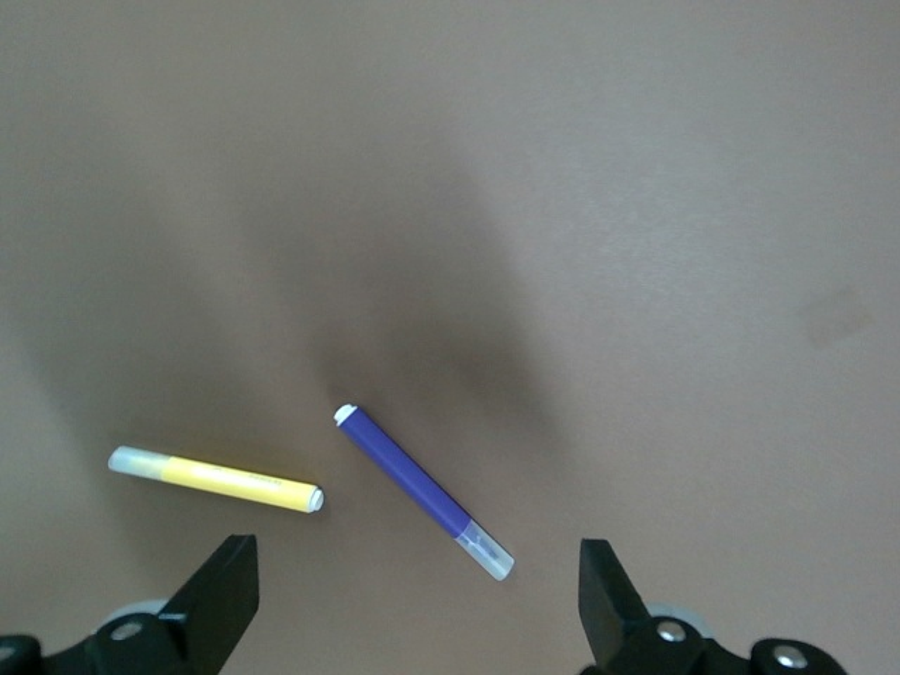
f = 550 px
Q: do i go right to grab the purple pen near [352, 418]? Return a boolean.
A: False
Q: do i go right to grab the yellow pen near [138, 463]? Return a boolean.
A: False
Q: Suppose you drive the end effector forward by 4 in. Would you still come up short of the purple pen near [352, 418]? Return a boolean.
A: True
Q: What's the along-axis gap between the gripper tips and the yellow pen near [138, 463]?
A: 0.17 m.
